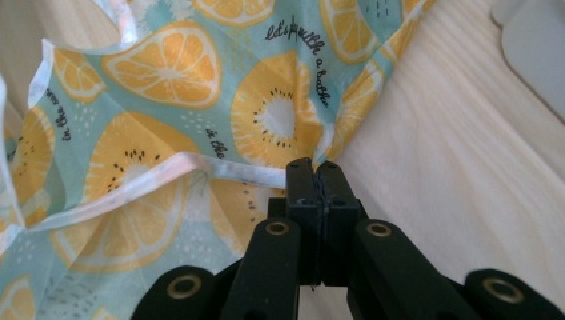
does the cloth @ (267, 114) exceed 20 cm in distance from the camera
No
Work out which of the surface at (345, 263) and the surface at (447, 246) is closer to the camera.
The surface at (345, 263)
Work out how far the surface at (445, 179) is from the camera's viewpoint. Roughly is fine.
12 cm
